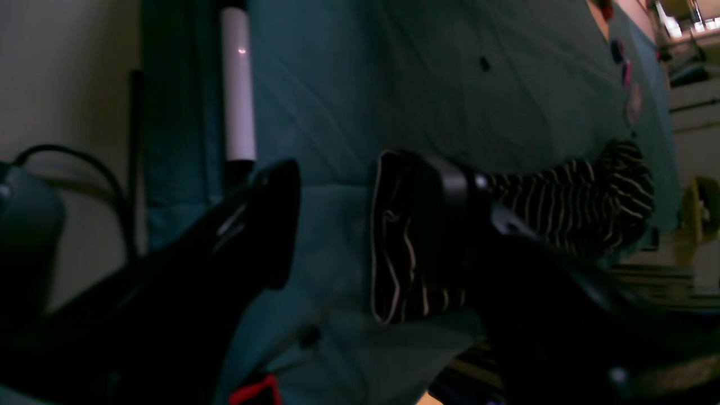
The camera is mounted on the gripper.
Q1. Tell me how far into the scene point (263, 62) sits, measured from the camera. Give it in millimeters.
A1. 216 mm.

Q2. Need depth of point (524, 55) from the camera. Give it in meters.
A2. 0.449 m.

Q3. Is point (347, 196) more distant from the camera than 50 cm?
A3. Nope.

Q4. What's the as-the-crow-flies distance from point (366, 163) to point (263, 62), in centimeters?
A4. 10.9 cm.

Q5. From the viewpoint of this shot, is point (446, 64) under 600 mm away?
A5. Yep.

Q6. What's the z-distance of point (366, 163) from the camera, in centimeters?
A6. 26.3 cm.

